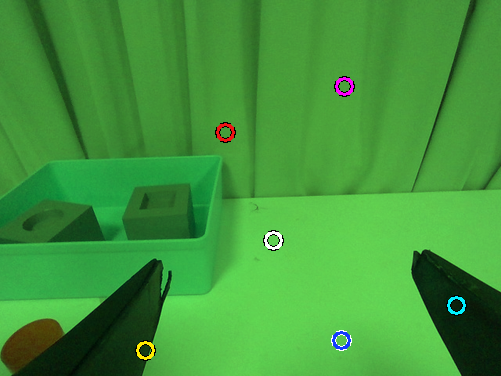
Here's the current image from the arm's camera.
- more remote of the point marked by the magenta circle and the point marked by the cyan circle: the point marked by the magenta circle
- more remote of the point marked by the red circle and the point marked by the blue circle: the point marked by the red circle
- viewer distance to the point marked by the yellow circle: 8.7 centimetres
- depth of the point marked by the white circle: 50.8 centimetres
